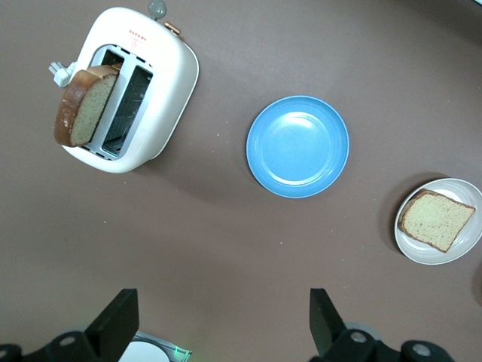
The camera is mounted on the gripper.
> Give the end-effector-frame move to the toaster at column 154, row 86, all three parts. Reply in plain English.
The displacement from the fingertips to the toaster in the end-effector frame is 4.3 in to the left, 6.8 in up and 9.6 in forward.
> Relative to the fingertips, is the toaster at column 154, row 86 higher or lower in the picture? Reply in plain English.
The toaster at column 154, row 86 is higher in the picture.
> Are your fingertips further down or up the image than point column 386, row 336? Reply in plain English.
In the image, the fingertips appear further up.
